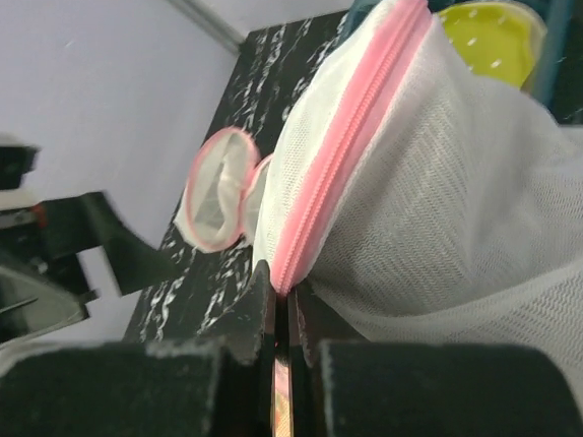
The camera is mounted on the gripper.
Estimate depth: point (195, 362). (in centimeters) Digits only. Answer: 3.3
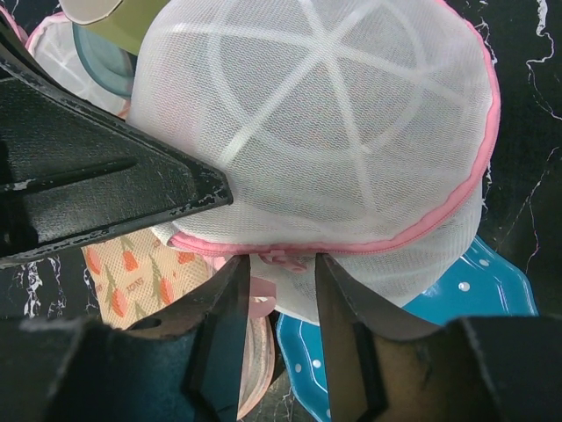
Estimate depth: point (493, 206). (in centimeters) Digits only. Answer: 26.6
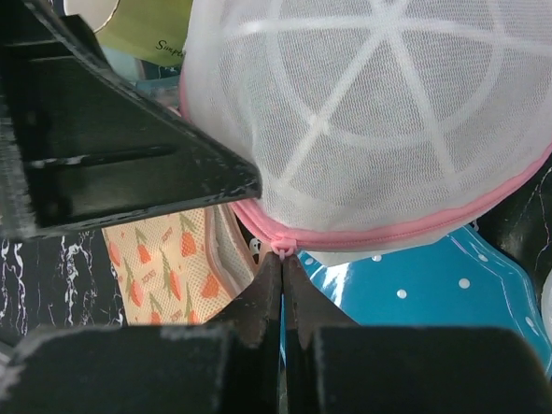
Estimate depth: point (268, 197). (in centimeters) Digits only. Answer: 14.2
